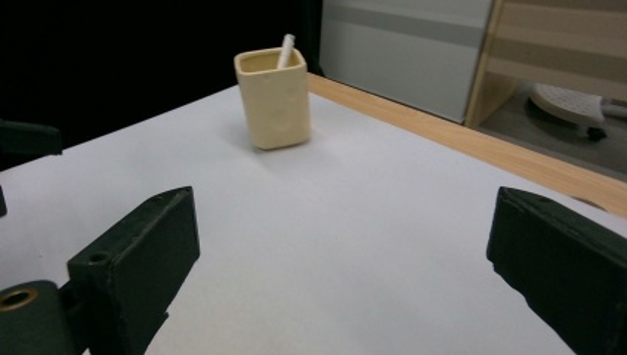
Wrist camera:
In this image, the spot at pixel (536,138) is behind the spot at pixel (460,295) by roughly 121 centimeters.
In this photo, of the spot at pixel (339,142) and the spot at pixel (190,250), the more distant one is the spot at pixel (339,142).
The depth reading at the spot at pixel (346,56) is 179 centimeters.
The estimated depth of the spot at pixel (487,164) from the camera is 38 centimeters.
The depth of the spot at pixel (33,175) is 43 centimeters.
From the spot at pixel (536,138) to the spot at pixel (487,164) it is 138 centimeters.
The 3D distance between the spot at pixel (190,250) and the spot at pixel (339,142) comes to 37 centimeters.
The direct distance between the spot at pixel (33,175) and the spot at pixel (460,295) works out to 53 centimeters.
